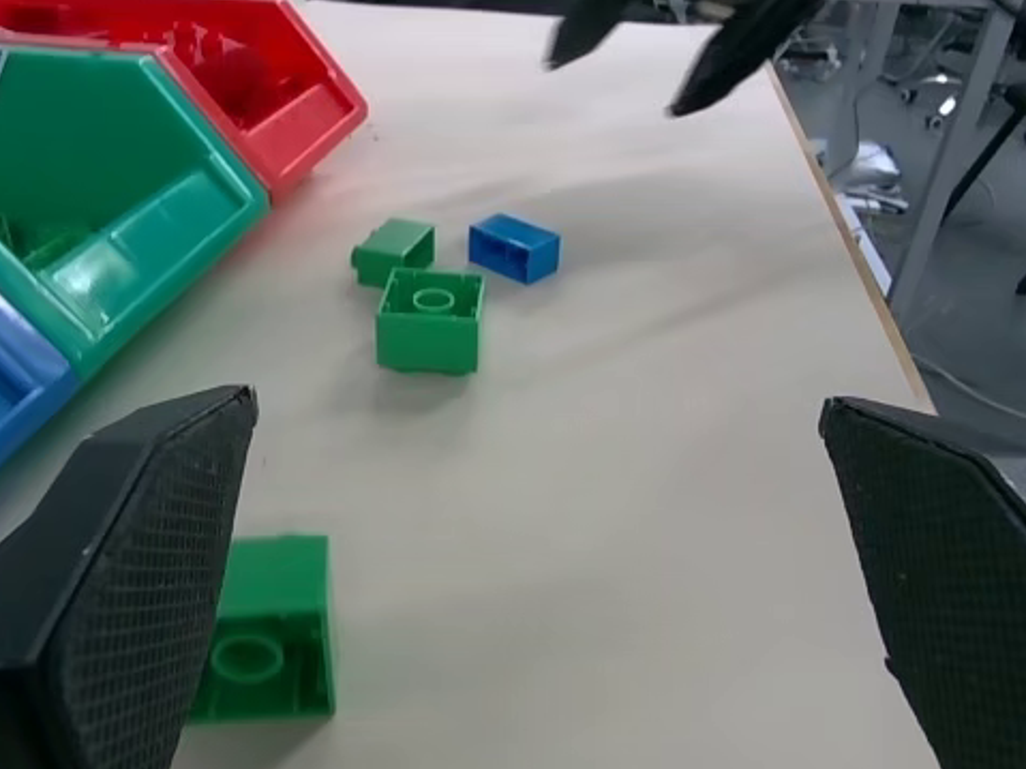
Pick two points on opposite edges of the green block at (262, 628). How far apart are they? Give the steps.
Real span ≈ 3.7 cm
Opposite edges: (262, 538), (262, 718)
Apparent span = 718 - 538 = 180 px
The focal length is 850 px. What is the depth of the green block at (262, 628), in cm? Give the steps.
Distance from the camera = focal length × real span / apparent span = 850 × 3.7 / 180 = 17.5 cm
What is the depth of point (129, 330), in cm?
23.9
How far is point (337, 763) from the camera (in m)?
0.160
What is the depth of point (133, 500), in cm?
6.9
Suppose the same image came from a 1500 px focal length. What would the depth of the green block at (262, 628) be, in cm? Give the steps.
Distance from the camera = focal length × real span / apparent span = 1500 × 3.7 / 180 = 30.8 cm
